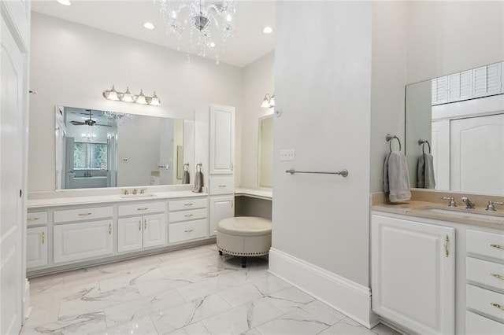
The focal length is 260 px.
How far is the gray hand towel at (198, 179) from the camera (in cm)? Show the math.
Edge pixels: (199, 169), (198, 192)
Real span ≈ 34.6 cm
Span in the image = √((199 − 198)² + (192 − 169)²) = 23 px
Distance from the camera = focal length × real span ÷ span in the image = 260 × 34.6 ÷ 23 = 391.1 cm
